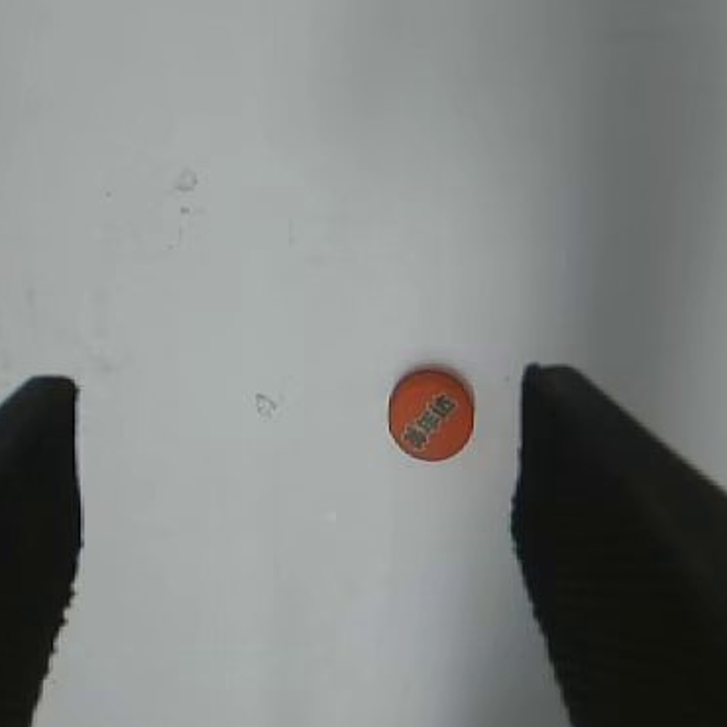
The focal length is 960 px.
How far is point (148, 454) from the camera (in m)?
0.360
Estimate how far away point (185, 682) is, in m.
0.373
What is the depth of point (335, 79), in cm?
32.9
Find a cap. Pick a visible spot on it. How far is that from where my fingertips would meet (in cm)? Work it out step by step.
Where the fingertips would meet: at (299, 447), depth ≈ 12.1 cm
Cap: at (429, 409), depth ≈ 33.0 cm
Forward = object depth - fingertip depth = 33.0 - 12.1 = 20.9 cm
Right of the fingertips ≈ 4.2 cm
Down from the fingertips ≈ 3.1 cm
Total distance = √(forward² + right² + down²) = √(20.9² + 4.2² + 3.1²) = 21.5 cm
